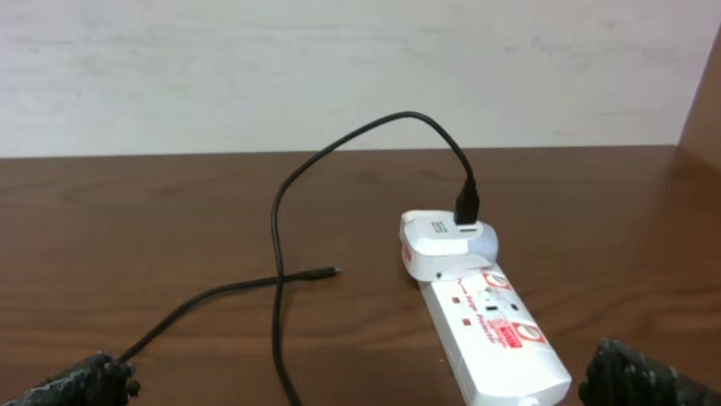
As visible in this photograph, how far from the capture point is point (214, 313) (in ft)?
1.135

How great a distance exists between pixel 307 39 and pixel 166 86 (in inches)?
6.97

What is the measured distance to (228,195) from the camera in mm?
511

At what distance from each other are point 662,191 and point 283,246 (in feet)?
1.483

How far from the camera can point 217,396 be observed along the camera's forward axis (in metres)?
0.281

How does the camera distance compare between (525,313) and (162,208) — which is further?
(162,208)

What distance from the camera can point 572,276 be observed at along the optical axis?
40.6 cm

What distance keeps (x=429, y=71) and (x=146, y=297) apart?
417 millimetres

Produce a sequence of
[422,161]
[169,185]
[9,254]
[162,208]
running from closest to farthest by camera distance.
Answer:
[9,254] < [162,208] < [169,185] < [422,161]

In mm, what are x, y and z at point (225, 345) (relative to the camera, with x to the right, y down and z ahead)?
(-94, 100, 319)

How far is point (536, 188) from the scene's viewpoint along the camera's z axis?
552 mm

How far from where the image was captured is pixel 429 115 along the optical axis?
617 mm

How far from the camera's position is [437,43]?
574 millimetres

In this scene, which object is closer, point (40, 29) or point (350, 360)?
point (350, 360)

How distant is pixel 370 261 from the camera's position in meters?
0.412

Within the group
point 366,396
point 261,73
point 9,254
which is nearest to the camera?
point 366,396

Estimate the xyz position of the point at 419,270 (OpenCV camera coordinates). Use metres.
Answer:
(0.044, 0.051, 0.351)

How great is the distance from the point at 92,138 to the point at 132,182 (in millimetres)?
100

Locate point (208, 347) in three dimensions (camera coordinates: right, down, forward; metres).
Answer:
(-0.106, 0.101, 0.315)

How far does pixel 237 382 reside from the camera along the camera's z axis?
29.2cm

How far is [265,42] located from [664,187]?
1.653ft

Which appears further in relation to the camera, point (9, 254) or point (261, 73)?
point (261, 73)

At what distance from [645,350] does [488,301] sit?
117mm
